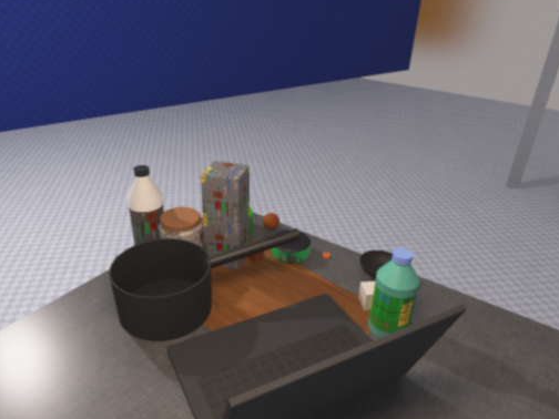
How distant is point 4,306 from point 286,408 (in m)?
1.62

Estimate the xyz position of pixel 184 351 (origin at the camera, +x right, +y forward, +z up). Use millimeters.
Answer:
(-149, 693, -224)

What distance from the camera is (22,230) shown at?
2188 mm

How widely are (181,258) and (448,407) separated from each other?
50.9 cm

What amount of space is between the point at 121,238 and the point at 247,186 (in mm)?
1470

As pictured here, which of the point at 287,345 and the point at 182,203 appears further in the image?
the point at 182,203

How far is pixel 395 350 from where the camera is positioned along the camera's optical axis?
0.54 meters

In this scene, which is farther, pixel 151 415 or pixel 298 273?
pixel 298 273

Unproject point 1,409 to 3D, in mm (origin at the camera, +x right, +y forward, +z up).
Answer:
(-386, 603, -279)

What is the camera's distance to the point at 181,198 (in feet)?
8.33

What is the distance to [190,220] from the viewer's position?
2.834 ft

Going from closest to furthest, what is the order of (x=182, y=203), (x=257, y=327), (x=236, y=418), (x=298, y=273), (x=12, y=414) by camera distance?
(x=236, y=418), (x=12, y=414), (x=257, y=327), (x=298, y=273), (x=182, y=203)

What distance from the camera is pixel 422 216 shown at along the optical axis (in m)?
2.46

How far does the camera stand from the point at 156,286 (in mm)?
843

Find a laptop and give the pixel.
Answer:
(281, 354)

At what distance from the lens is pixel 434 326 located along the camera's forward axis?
53.3 cm

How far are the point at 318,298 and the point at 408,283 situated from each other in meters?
0.18

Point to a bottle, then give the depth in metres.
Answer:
[394,295], 0.706 metres

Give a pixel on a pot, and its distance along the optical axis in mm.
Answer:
(169, 276), 861 mm

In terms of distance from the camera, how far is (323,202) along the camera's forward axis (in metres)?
2.56
